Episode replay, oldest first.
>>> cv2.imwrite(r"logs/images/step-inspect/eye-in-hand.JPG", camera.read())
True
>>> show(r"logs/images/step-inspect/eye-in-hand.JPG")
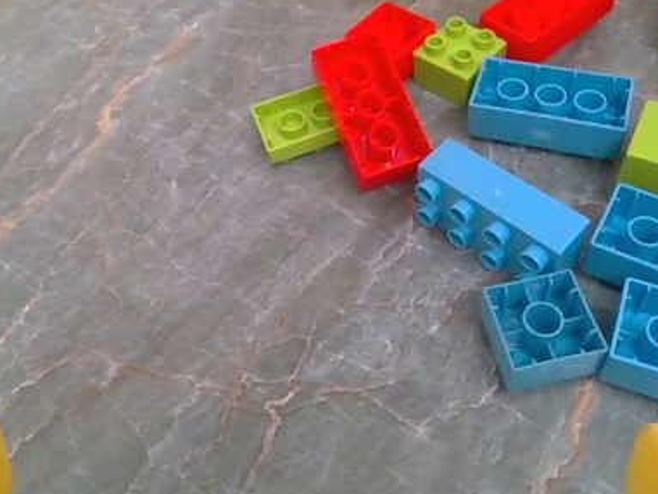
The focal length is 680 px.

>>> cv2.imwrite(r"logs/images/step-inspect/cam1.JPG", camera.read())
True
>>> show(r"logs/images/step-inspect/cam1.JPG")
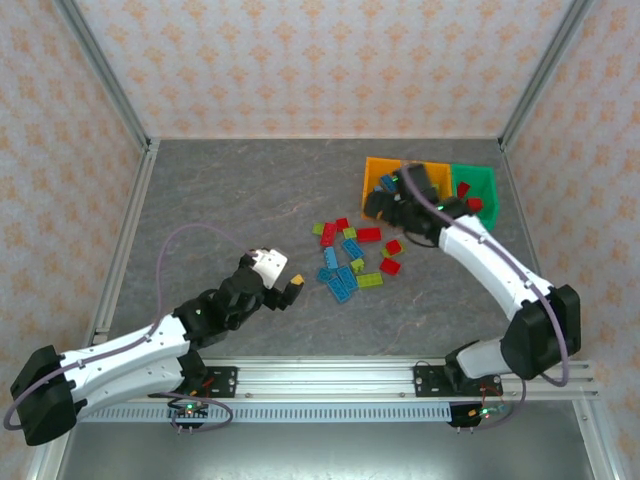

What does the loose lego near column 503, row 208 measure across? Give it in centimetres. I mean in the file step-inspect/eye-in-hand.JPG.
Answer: Approximately 3.5 centimeters.
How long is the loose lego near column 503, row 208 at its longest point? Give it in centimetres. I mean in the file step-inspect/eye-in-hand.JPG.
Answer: 6.7 centimeters, roughly.
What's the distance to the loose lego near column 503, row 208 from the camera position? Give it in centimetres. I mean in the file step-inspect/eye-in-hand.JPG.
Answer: 24.6 centimeters from the camera.
